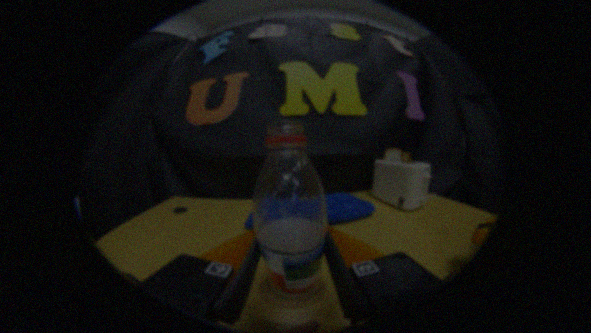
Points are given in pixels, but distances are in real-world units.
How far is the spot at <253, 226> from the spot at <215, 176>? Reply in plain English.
They're about 11.9 in apart.
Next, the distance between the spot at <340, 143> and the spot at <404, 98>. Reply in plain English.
It comes to 16.2 in.
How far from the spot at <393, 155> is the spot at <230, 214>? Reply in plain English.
Roughly 22.6 in.
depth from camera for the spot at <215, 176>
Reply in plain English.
Close to 19.7 in.
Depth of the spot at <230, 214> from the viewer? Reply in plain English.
14.9 in.
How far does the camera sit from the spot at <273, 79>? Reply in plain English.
Around 19.3 in.
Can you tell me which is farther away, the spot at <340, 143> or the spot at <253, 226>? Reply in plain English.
The spot at <340, 143> is farther.
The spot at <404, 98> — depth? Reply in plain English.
The camera is 17.3 in from the spot at <404, 98>.
